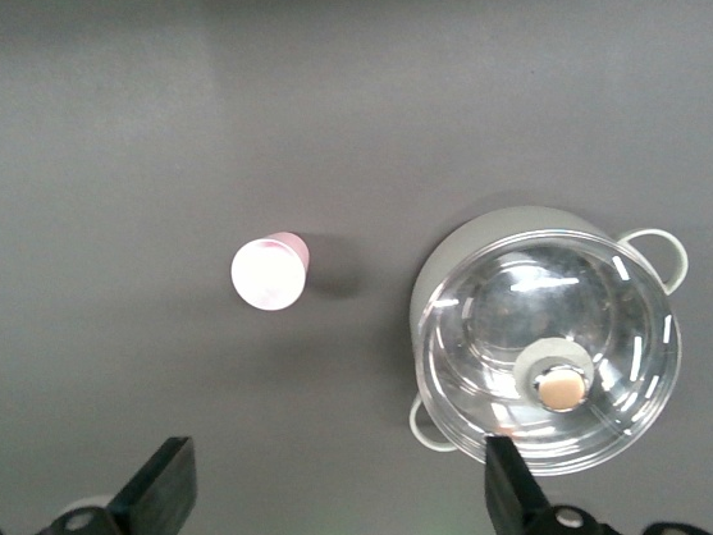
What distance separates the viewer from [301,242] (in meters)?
0.573

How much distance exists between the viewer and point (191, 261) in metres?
0.608

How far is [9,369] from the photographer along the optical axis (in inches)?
26.42

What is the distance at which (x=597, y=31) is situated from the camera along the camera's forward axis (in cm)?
50.4

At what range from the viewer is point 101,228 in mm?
606

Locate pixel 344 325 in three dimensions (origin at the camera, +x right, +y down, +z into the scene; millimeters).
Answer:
(-14, 72, 614)

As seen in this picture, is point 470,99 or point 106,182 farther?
point 106,182

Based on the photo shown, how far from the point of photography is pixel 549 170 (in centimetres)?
54.4

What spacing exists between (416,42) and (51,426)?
694 millimetres

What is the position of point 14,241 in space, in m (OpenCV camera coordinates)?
(-0.427, -0.033, 0.620)

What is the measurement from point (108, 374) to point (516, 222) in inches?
21.78

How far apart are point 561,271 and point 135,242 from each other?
49.8 centimetres

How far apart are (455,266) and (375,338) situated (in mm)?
194

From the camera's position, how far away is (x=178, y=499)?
0.457ft

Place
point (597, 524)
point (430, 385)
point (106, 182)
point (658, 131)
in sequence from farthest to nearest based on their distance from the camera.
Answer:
point (106, 182)
point (658, 131)
point (430, 385)
point (597, 524)

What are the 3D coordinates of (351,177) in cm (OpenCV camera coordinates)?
(-0.6, -10.2, 56.4)

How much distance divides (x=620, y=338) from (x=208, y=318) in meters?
0.481

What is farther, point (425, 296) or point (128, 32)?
point (128, 32)

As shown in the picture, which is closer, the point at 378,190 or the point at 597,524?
the point at 597,524

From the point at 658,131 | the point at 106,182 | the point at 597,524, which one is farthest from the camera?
the point at 106,182

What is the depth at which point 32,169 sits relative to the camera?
0.593 m

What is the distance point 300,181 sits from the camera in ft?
1.871

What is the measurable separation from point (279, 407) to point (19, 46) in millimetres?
519
